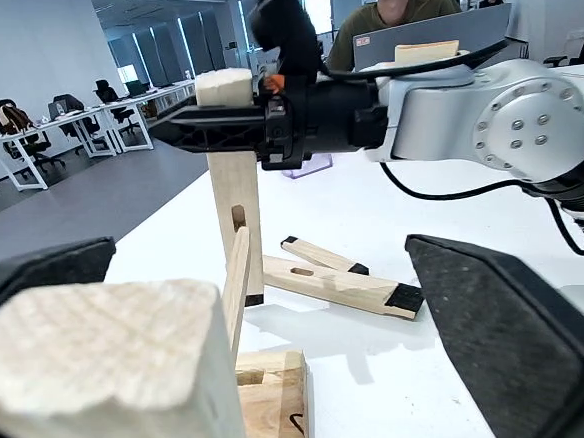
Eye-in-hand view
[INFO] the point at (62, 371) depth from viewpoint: 34 mm
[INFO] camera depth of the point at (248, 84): 203 mm
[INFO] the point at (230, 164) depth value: 219 mm
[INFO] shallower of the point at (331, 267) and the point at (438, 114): the point at (438, 114)
